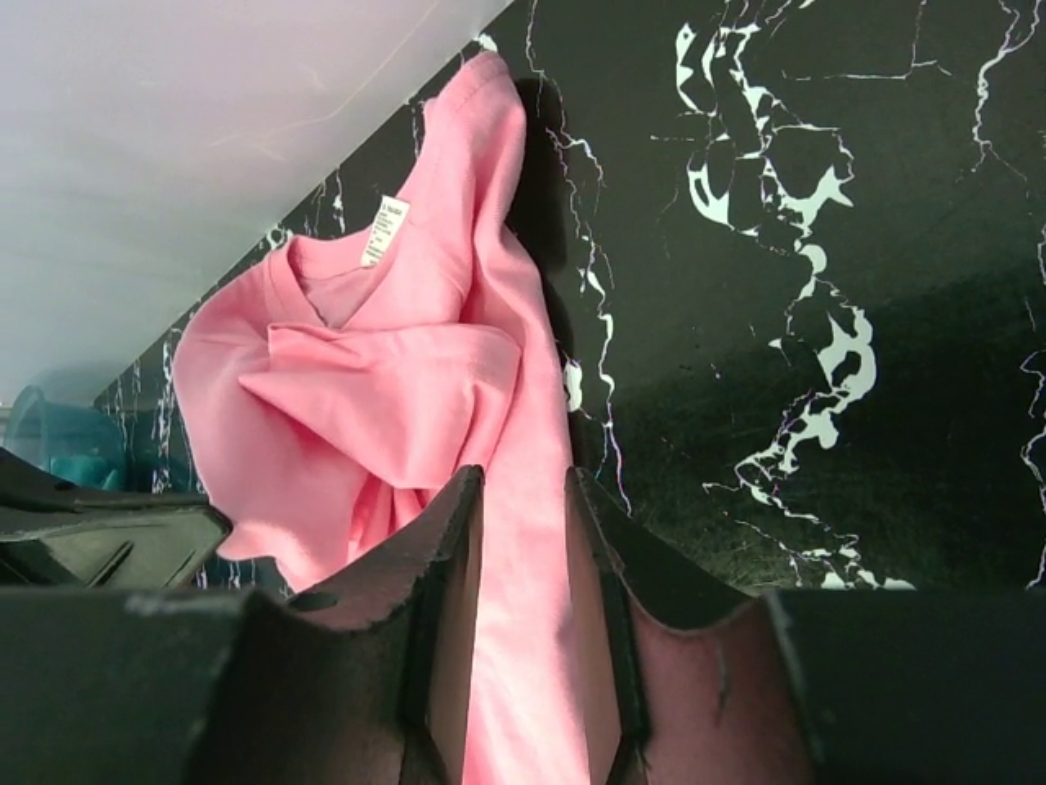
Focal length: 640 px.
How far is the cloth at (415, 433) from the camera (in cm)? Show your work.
True size: about 15.5 cm
Opposite edges: (197, 464), (564, 413)
Apparent size = sqrt((564 - 197)^2 + (464 - 413)^2) = 371 px
Depth = focal length * true size / apparent size = 640 * 15.5 / 371 = 26.7 cm
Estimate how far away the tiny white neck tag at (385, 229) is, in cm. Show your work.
True size: about 3.8 cm
Opposite edges: (371, 266), (397, 200)
Apparent size = sqrt((397 - 371)^2 + (266 - 200)^2) = 71 px
Depth = focal length * true size / apparent size = 640 * 3.8 / 71 = 34.3 cm
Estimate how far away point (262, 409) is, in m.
0.292
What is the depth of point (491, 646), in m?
0.275
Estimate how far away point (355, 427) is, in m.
0.280
